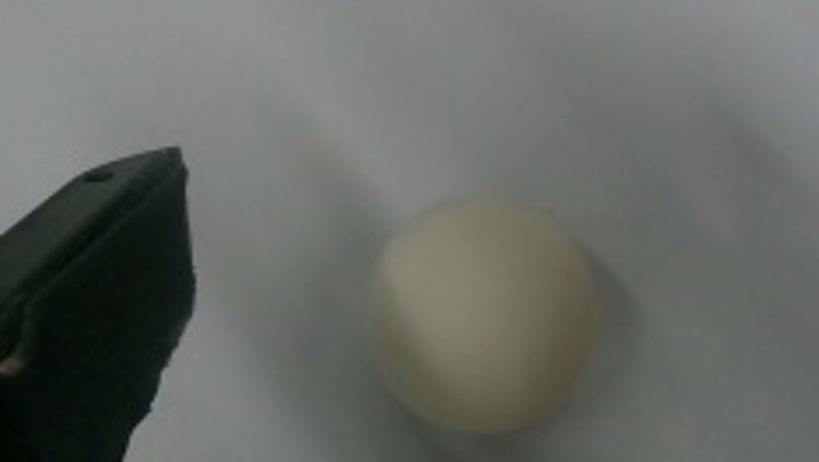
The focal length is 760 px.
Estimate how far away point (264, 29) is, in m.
0.171
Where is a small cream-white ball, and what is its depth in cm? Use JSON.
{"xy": [484, 316], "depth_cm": 12.2}
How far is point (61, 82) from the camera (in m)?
0.164
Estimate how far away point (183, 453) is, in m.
0.145
